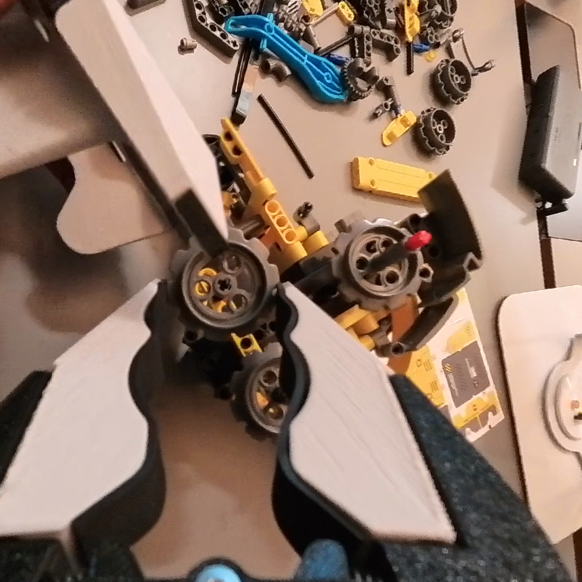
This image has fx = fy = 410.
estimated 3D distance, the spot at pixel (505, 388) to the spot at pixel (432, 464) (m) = 0.366
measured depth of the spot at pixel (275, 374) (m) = 0.159
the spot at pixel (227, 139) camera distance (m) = 0.200
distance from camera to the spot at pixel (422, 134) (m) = 0.372
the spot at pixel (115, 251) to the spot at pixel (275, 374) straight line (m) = 0.122
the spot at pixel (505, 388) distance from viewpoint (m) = 0.398
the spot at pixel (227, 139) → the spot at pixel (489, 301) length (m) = 0.300
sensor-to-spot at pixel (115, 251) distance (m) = 0.219
